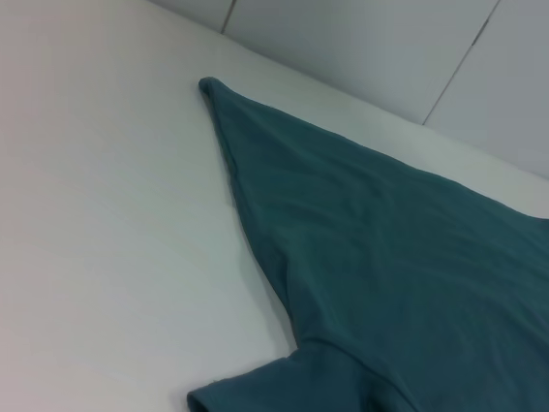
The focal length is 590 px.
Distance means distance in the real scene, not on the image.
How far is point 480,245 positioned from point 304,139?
20.4 centimetres

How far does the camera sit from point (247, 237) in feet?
1.248

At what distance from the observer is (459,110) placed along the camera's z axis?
1054 millimetres

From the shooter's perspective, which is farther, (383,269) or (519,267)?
(519,267)

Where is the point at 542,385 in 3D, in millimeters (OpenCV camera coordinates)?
(170, 114, 380)

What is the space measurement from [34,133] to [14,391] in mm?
209

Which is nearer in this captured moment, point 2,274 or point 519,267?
point 2,274

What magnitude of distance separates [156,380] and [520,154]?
3.440 feet

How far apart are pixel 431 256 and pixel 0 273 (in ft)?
1.143

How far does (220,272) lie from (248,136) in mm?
234

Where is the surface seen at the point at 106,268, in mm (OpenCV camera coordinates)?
(-80, 30, 280)

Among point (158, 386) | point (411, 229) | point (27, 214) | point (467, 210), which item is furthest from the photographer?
point (467, 210)

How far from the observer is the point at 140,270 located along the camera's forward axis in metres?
0.290

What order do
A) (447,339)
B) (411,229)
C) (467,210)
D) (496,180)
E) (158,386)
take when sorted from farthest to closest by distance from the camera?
(496,180) → (467,210) → (411,229) → (447,339) → (158,386)

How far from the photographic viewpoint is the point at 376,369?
305mm

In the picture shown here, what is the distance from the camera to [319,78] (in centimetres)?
97.0

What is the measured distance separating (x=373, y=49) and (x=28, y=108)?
0.678m

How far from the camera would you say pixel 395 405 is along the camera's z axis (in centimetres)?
28.6

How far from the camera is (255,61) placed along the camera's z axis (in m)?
0.865

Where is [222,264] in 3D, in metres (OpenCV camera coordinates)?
(-0.029, 0.033, 0.331)

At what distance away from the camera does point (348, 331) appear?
1.078ft

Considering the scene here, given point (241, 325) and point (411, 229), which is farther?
point (411, 229)

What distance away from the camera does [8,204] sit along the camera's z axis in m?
0.289
